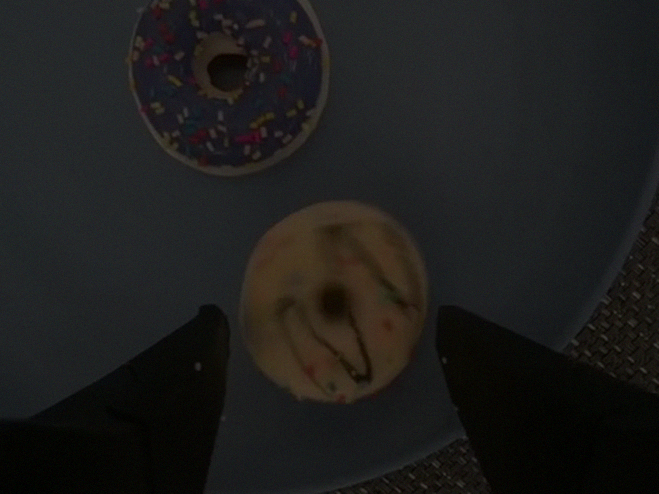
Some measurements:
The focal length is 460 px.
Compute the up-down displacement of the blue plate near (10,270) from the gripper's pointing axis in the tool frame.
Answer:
up by 6 mm
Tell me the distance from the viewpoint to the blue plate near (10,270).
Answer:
approx. 125 mm
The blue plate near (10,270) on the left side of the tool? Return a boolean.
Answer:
true
